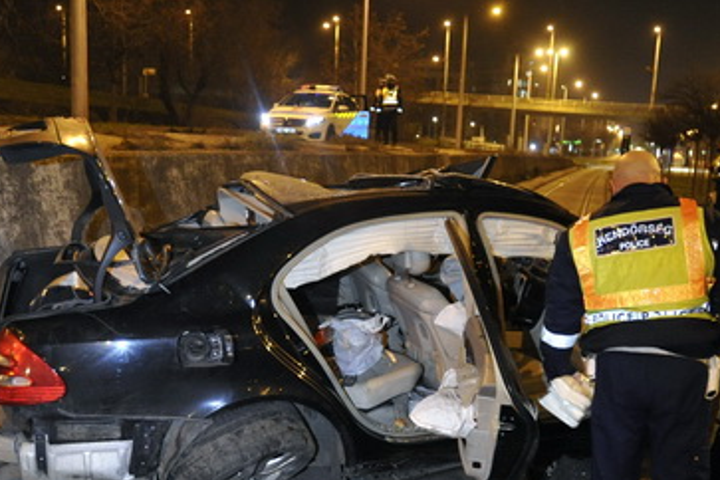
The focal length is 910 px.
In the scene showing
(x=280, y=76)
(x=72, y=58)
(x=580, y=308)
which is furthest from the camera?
(x=280, y=76)

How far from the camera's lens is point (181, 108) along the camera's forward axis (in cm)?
4088

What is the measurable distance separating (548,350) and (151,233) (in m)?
2.57

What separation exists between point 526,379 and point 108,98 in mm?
40429

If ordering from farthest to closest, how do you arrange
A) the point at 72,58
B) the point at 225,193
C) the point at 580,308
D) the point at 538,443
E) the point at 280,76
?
1. the point at 280,76
2. the point at 72,58
3. the point at 225,193
4. the point at 538,443
5. the point at 580,308

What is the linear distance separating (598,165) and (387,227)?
6176cm

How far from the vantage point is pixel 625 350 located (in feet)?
11.8

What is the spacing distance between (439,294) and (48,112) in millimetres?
26487

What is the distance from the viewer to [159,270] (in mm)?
4255

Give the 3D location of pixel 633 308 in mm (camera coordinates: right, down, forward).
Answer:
(1067, 272, 3567)

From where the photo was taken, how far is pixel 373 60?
46.5 m

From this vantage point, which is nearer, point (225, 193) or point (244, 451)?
point (244, 451)

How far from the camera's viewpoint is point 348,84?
1878 inches

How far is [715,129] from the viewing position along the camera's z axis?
2445 cm

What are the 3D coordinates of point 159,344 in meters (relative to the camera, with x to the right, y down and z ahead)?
(-0.87, 0.45, 3.88)

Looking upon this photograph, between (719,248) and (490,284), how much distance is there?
46.5 inches

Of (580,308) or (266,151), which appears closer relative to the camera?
(580,308)

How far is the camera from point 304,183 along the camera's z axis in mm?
5231

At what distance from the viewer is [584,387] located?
12.8 ft

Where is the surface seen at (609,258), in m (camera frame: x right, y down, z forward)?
(0.98, 0.08, 3.60)

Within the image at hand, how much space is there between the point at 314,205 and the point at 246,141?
13456 millimetres

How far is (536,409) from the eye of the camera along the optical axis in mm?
4338

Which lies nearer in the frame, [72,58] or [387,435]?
[387,435]
